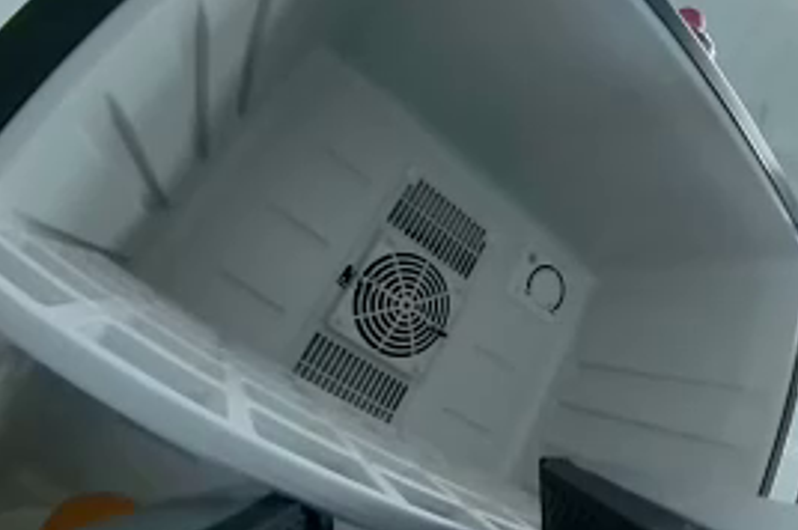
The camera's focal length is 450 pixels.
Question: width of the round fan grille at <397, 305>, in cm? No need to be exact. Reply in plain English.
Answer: The round fan grille at <397, 305> is roughly 8 cm across.

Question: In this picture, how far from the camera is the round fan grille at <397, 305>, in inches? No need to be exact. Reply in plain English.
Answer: The round fan grille at <397, 305> lies at roughly 13 in from the camera.

